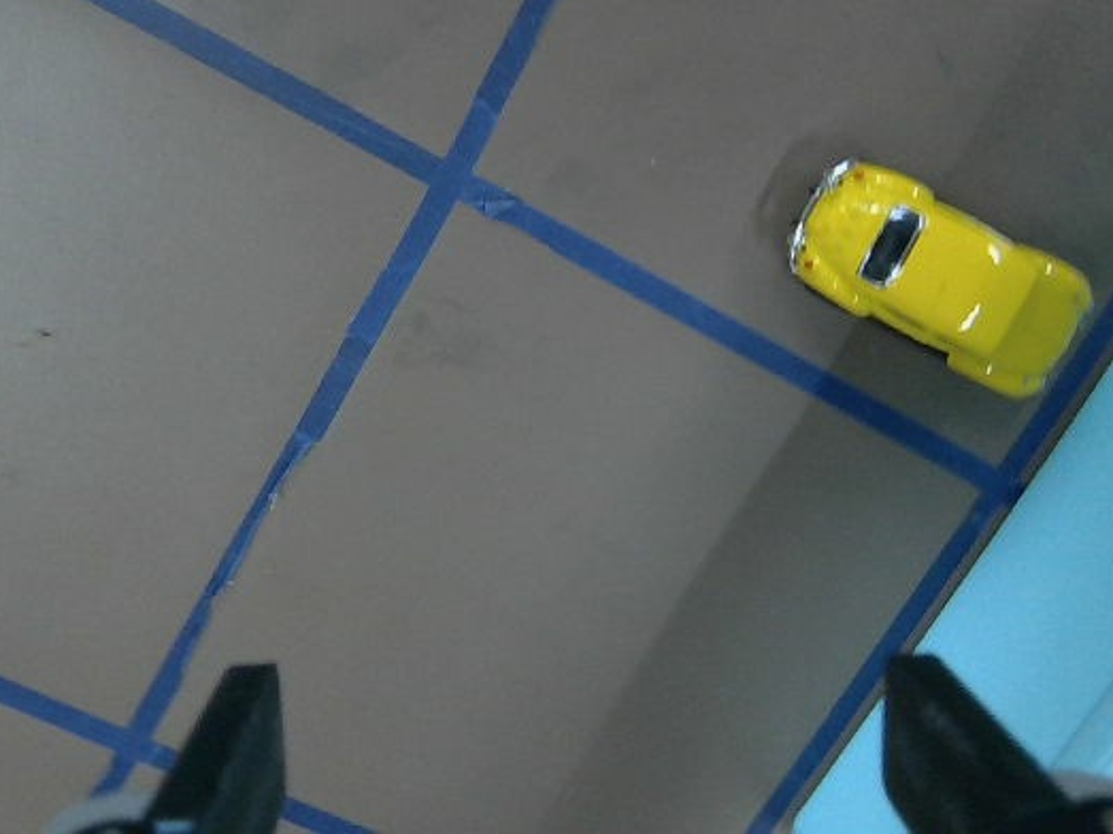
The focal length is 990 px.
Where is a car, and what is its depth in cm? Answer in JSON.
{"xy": [892, 254], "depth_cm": 31.5}
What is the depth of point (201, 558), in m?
0.355
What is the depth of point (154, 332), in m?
0.334
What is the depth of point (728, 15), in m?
0.323
